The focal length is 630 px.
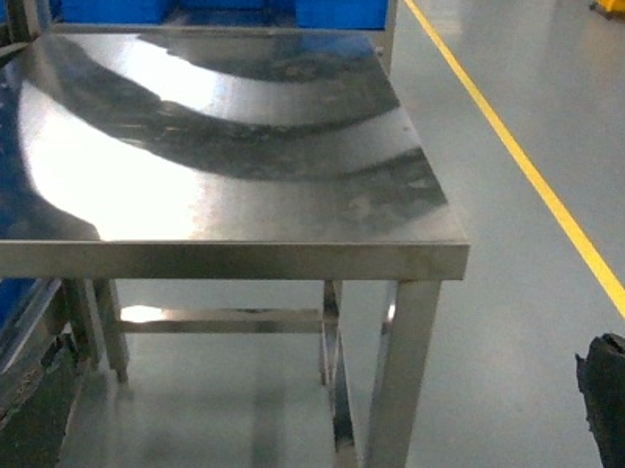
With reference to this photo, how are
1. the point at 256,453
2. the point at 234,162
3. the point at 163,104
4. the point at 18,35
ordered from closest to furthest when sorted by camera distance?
the point at 234,162 < the point at 163,104 < the point at 18,35 < the point at 256,453

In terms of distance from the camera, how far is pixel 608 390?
9.6 cm

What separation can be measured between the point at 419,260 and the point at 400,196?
0.082m

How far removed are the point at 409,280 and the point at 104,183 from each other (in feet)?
0.965

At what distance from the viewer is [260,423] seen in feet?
4.379

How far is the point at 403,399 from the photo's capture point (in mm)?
622

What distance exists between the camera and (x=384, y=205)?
1.844 ft

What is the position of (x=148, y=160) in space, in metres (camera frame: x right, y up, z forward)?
(-0.167, 0.075, 0.626)

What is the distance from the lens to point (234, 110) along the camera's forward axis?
0.756 meters

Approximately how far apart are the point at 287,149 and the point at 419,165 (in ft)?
0.446

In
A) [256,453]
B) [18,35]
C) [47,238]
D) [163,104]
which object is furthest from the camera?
[256,453]

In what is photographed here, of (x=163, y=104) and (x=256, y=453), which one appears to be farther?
(x=256, y=453)

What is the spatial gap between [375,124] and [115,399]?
37.35 inches

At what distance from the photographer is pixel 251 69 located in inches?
34.94

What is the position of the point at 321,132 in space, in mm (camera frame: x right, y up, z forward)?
(9, 114, 705)

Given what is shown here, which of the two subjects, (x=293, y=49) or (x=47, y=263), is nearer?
(x=47, y=263)

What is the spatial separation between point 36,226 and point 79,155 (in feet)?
0.460

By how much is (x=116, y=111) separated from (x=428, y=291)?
1.414ft

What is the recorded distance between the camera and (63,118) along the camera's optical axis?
71.0 centimetres

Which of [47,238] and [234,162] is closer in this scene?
[47,238]

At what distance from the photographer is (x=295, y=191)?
579 millimetres

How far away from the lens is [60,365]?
0.298 feet

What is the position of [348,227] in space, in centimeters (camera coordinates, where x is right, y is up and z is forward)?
(2.9, 0.5, 52.8)
